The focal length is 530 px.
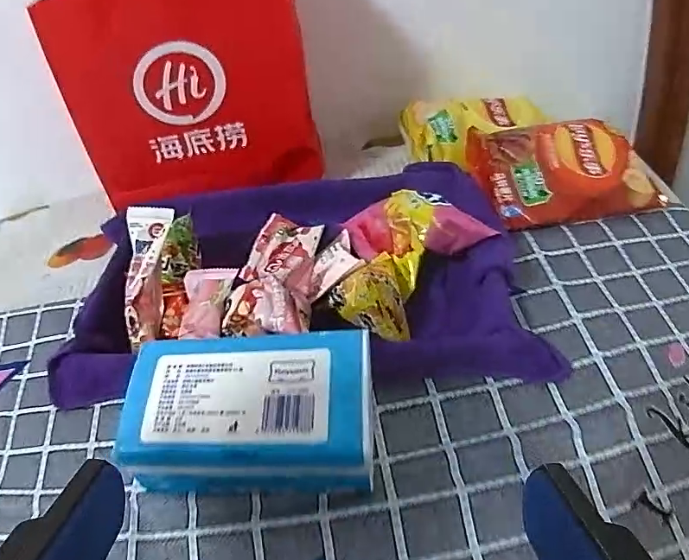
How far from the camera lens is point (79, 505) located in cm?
8.7

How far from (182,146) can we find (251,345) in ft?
0.815

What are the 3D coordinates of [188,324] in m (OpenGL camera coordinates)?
(-0.115, -0.032, -0.379)

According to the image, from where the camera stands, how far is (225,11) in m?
0.400

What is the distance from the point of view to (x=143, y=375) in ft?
1.070

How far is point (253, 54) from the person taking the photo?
0.432 m

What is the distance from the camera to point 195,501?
0.314 m

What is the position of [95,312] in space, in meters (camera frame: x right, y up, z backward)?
(-0.206, -0.024, -0.407)

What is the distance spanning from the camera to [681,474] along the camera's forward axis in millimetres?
284

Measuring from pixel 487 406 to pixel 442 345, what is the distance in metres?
0.054

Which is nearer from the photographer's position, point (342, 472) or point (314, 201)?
point (342, 472)

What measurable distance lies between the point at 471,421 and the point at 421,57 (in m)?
0.428

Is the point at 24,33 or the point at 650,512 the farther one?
the point at 24,33

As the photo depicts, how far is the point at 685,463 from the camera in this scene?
0.289 metres

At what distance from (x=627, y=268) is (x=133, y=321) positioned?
41.9cm

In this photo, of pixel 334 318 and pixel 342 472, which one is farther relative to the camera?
pixel 334 318

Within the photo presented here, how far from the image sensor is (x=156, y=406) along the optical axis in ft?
1.003

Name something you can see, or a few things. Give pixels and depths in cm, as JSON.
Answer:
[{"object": "purple cloth", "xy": [469, 327], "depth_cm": 37.2}, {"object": "red paper bag", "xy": [183, 78], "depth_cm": 43.5}, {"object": "blue box", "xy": [248, 419], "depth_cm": 29.4}, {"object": "grey checked tablecloth", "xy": [574, 425], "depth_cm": 32.5}]
